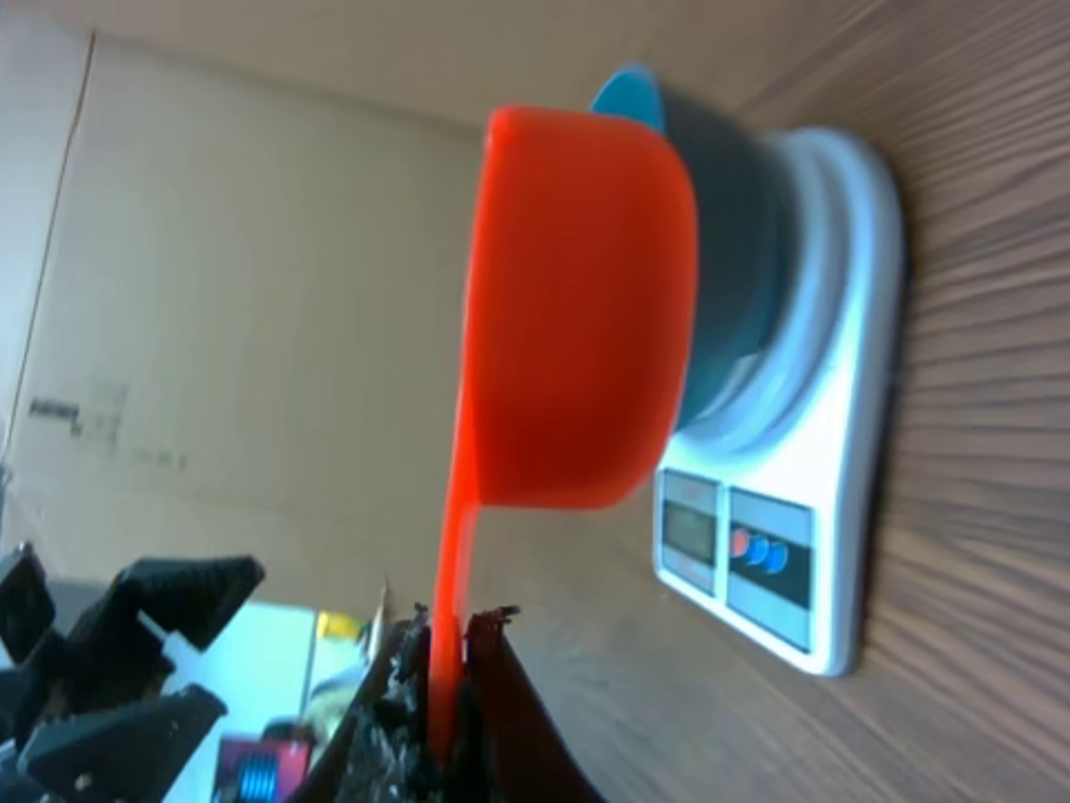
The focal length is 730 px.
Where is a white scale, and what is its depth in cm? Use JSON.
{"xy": [767, 465], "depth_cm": 30.0}
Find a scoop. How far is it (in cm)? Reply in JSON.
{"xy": [578, 304], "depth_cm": 8.6}
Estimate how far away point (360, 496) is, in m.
1.129
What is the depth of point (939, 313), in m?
0.252
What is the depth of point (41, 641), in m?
0.359
